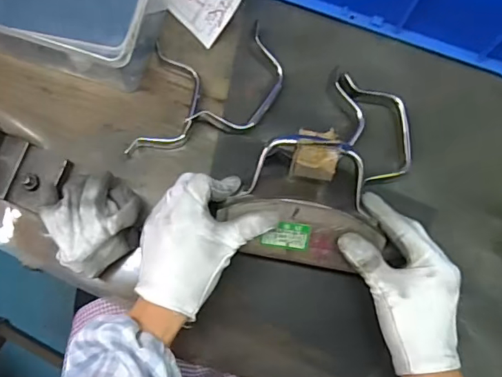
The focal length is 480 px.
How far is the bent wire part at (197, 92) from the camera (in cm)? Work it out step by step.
Edges: (255, 21), (125, 155)
Actual size ~ 18.7 cm
Size in pixels = sqrt((255 - 125)**2 + (155 - 21)**2) = 187 px
Distance = focal length * actual size / size in pixels = 480 * 18.7 / 187 = 48.0 cm
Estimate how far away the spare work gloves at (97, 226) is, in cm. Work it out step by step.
Edges: (58, 261), (131, 189)
Actual size ~ 9.7 cm
Size in pixels = sqrt((131 - 58)**2 + (261 - 189)**2) = 103 px
Distance = focal length * actual size / size in pixels = 480 * 9.7 / 103 = 45.2 cm
